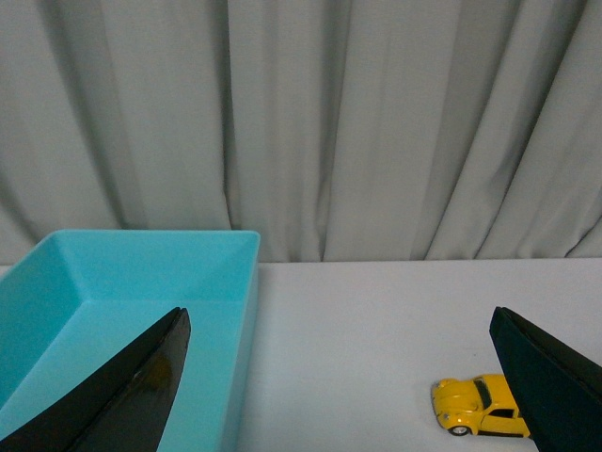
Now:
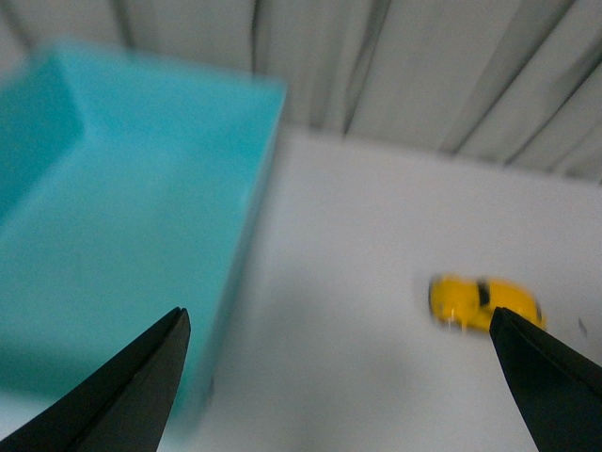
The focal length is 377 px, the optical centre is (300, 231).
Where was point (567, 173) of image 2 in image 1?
[533, 254]
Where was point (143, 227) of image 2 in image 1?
hidden
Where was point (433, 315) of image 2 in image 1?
[441, 427]
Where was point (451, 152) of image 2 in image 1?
[422, 258]
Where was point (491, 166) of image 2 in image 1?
[462, 261]
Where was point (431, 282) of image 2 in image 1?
[432, 389]
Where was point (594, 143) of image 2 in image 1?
[543, 226]
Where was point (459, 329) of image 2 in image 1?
[472, 435]
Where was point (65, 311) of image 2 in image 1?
out of view
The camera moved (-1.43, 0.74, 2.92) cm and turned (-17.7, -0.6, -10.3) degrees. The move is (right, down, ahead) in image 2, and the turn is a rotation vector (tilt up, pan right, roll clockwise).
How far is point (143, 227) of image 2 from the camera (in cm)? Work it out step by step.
Same point in image 1: hidden, so can't triangulate
Depth: about 36.3 cm
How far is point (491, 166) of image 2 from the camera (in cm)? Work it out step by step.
Same point in image 1: (462, 261)
Lens distortion: small
Without the rotation = (462, 261) rotated by (17.7, 0.6, 10.3) degrees = (471, 173)
Parallax in x = 471 - 491 = -20 px
Pixels from centre = 471 - 300 = 171 px
Depth = (focal length * move right - pixels from centre * move ahead) / parallax = (377 * (-1.43) - 171 * 2.92) / (-20) = (-539.11 - 499.32) / (-20) = -1038.43 / (-20) = 51.9 cm
